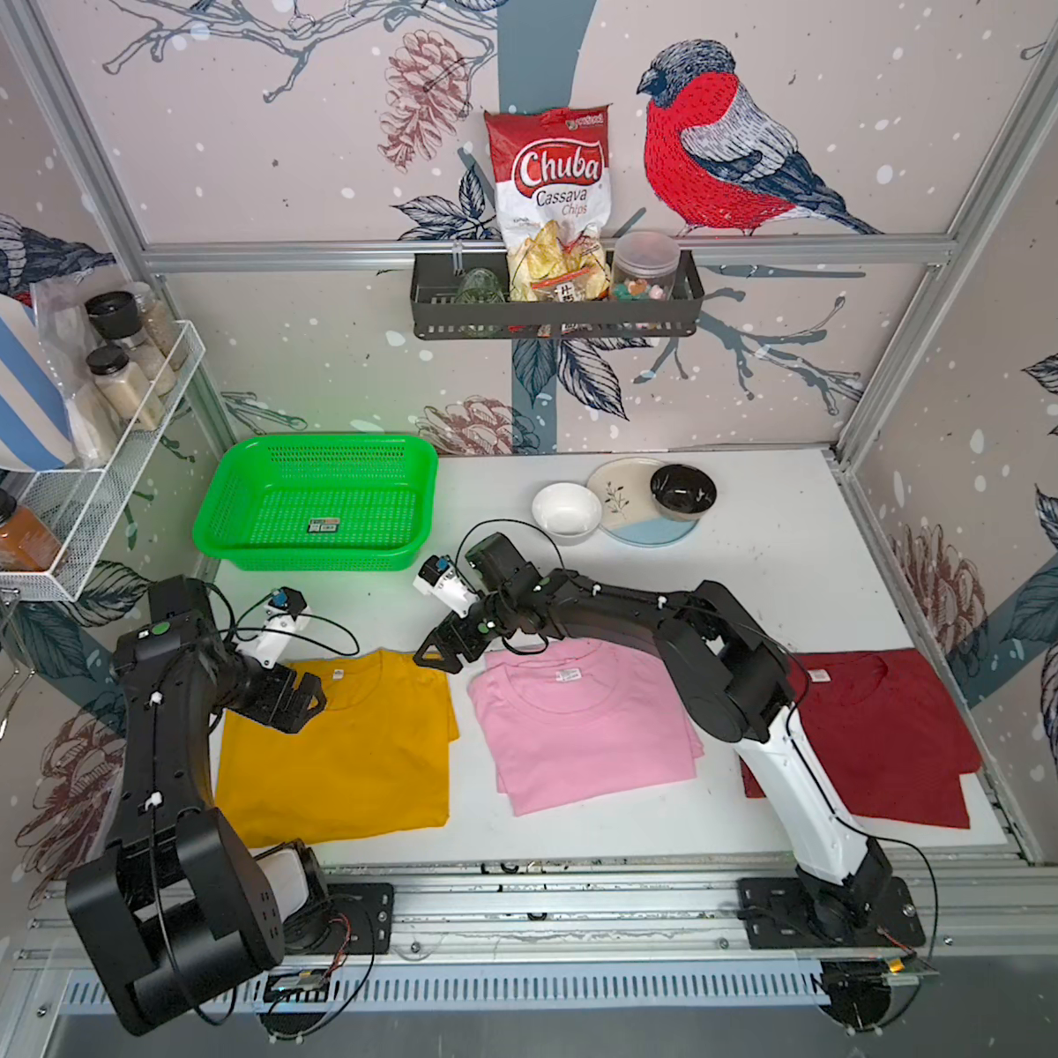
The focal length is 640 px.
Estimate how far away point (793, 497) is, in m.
1.185
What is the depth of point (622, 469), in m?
1.205
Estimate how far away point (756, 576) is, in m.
1.077
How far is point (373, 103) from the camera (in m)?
0.821
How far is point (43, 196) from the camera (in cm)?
78.2
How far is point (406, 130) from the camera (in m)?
0.854
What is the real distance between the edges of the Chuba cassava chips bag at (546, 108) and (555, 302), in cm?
23.3
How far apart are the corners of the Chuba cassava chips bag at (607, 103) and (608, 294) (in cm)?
23.6
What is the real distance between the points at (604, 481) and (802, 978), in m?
0.756
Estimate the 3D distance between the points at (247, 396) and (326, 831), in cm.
75.5
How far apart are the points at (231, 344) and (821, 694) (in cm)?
107.7
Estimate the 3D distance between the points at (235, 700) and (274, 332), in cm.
65.0
